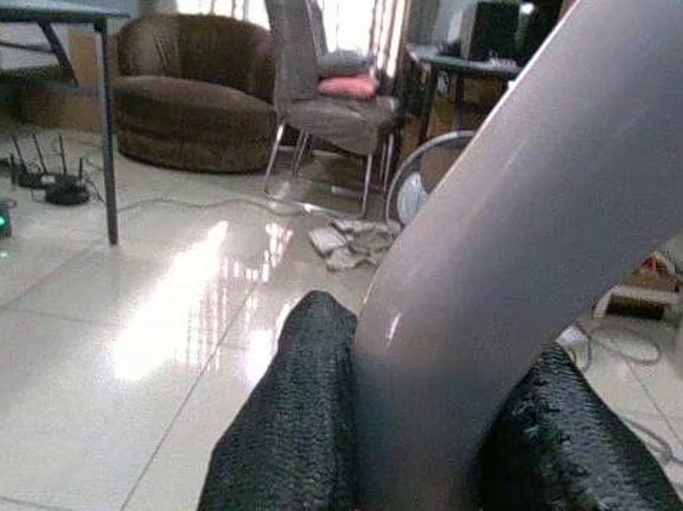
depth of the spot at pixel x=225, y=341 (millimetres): 1310
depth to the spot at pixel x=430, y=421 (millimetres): 69
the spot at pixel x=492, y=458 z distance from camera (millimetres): 71
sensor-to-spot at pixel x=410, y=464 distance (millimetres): 73
